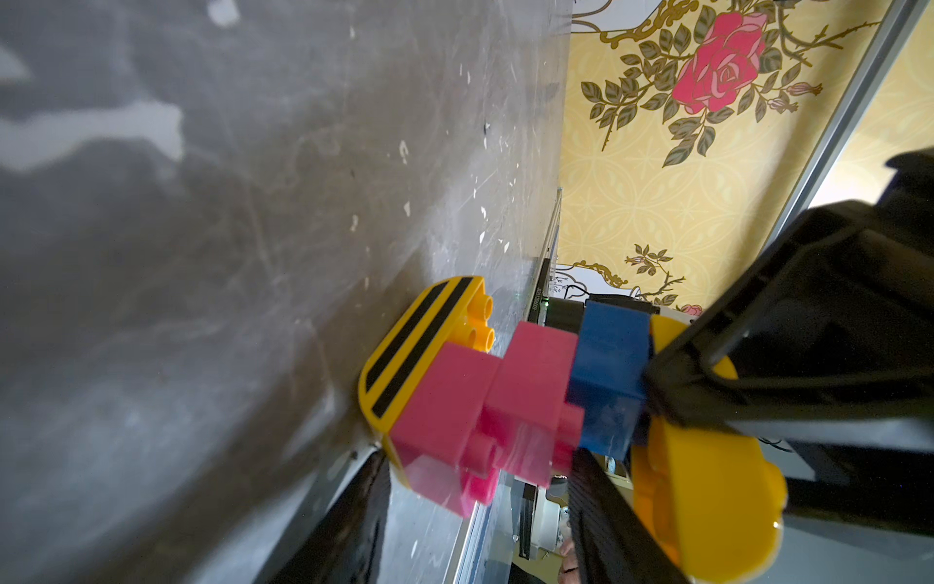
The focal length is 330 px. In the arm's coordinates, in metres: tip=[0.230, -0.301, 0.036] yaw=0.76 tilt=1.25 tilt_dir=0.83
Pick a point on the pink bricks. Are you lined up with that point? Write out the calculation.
Pink bricks: pixel (530, 384)
Where the gripper would land if lowered vertically: (469, 467)
Error right in the picture ≈ 0.008 m
Error up in the picture ≈ 0.026 m
Picture right, in the arm's axes = (cos(yaw), sin(yaw)) = (cos(0.76), sin(0.76)) = (0.725, 0.689)
Picture up, in the arm's axes = (-sin(yaw), cos(yaw)) = (-0.689, 0.725)
Move = error right × picture right + error up × picture up = 0.008 × (0.725, 0.689) + 0.026 × (-0.689, 0.725) = (-0.012, 0.024) m
New position = tip + move = (0.230, -0.301) + (-0.012, 0.024) = (0.218, -0.277) m
Distance to move = √((-0.012)² + 0.024²) = 0.027 m
Lined up (within 0.02 m)? 0.027 ≥ 0.02, so no
